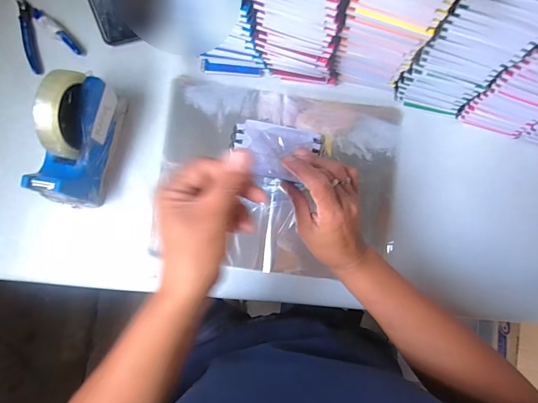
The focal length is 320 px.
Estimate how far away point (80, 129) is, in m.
0.37
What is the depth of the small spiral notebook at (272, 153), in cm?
33.1
